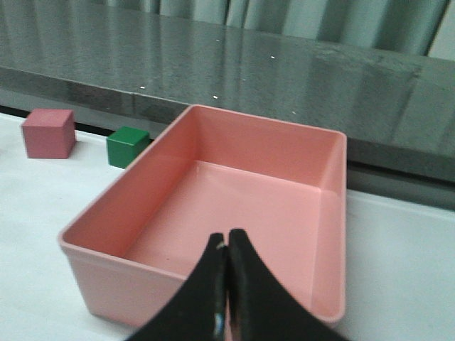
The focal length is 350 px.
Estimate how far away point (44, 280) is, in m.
0.377
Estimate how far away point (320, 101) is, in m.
0.633
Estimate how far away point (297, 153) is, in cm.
53.2
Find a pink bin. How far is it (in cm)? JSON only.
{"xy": [222, 170], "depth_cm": 57.0}
